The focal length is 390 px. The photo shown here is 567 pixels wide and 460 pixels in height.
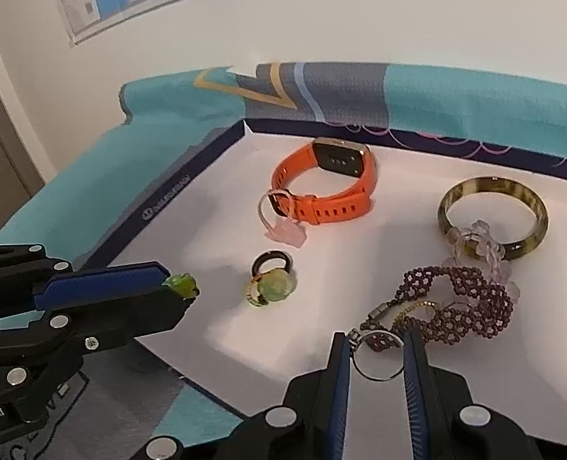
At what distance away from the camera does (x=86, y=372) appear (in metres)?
0.205

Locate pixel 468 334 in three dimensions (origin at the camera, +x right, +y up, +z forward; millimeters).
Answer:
(79, -46, 150)

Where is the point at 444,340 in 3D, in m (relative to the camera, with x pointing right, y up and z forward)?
(0.063, -0.045, 0.141)

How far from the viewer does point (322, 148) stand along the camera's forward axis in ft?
0.841

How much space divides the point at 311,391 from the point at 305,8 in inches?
12.70

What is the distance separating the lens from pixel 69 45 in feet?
2.028

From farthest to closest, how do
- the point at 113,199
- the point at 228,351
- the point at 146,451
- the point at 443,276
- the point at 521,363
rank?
the point at 113,199 > the point at 228,351 > the point at 443,276 > the point at 521,363 > the point at 146,451

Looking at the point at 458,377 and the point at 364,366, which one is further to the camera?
the point at 364,366

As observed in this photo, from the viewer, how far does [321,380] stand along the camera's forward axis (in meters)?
0.094

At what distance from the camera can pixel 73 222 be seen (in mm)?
346

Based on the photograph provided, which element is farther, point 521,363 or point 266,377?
point 266,377

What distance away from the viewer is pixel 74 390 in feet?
0.648

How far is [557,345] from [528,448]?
102 millimetres

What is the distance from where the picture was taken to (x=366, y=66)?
299 mm

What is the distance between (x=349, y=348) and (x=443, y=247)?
101 mm

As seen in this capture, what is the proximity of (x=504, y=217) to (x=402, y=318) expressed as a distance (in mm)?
93

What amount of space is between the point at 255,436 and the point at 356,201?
16.1 cm

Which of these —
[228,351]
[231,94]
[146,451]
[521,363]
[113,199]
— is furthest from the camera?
[231,94]

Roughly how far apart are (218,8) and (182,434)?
386 millimetres

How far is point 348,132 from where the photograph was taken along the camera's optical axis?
0.255 metres

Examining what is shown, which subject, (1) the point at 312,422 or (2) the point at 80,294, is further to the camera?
(2) the point at 80,294

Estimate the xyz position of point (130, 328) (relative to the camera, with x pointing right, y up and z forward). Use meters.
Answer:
(-0.057, -0.034, 0.131)

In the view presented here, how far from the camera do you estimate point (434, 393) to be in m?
0.081
